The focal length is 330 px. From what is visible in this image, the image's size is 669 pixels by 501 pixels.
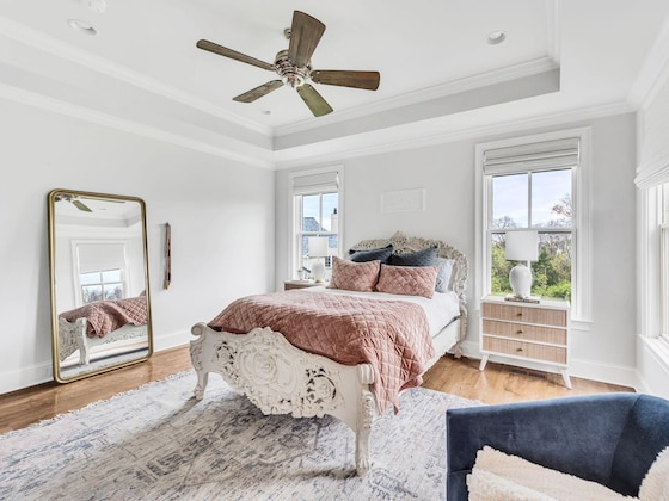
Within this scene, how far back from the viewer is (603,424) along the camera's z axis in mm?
1033

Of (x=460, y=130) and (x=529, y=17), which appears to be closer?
(x=529, y=17)

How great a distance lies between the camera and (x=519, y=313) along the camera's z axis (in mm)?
2934

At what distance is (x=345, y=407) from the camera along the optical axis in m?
1.84

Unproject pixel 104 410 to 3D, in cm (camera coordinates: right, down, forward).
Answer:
(-165, 116, 247)

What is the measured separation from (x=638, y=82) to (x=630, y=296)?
5.66 ft

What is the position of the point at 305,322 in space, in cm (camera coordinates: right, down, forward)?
(-18, 45, 209)

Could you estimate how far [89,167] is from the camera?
331 centimetres

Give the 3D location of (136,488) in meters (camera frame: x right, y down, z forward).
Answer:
(-0.97, 1.18, 1.69)

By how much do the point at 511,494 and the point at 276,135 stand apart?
4452mm

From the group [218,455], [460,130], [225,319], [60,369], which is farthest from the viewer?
[460,130]

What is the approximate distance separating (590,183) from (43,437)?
15.0ft

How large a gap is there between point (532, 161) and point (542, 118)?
16.7 inches

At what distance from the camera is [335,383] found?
1.87 m

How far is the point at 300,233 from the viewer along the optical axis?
201 inches

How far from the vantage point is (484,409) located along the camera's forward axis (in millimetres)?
1114

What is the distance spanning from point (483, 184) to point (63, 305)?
4176mm

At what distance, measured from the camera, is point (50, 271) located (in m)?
3.01

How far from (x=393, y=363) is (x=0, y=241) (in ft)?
10.7

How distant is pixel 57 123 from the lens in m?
3.10

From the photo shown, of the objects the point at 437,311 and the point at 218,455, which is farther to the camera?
the point at 437,311

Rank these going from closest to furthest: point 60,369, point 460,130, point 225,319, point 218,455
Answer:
point 218,455, point 225,319, point 60,369, point 460,130

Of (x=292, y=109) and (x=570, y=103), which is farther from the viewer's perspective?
(x=292, y=109)
